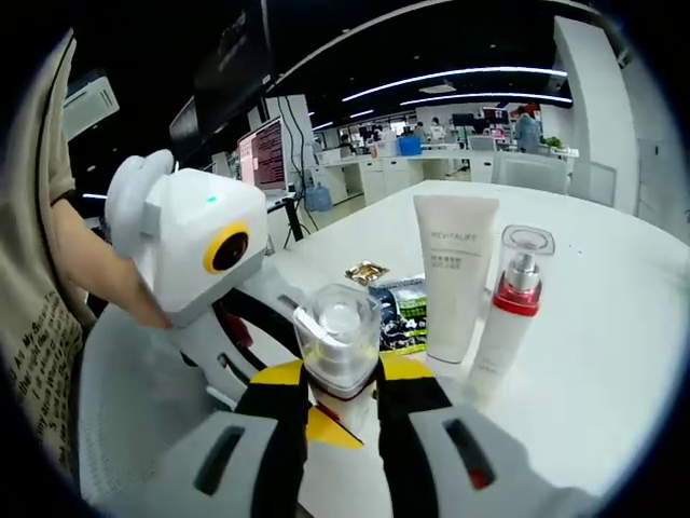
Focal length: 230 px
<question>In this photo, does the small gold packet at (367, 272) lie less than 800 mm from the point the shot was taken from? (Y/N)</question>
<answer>Y</answer>
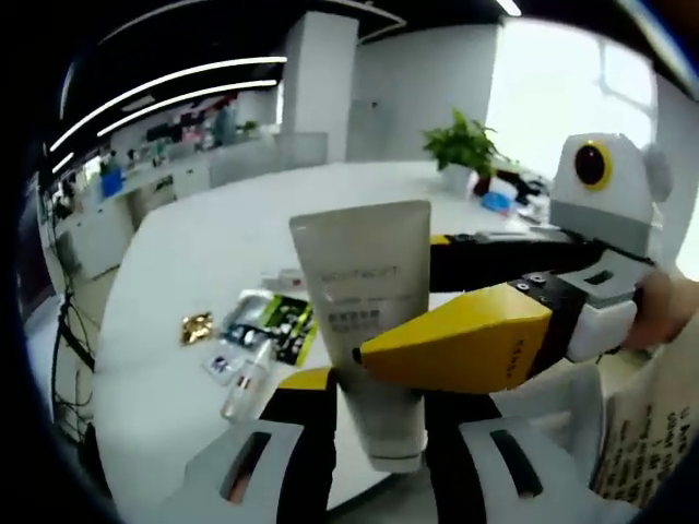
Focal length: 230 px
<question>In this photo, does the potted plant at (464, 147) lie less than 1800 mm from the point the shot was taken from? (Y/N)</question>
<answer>Y</answer>
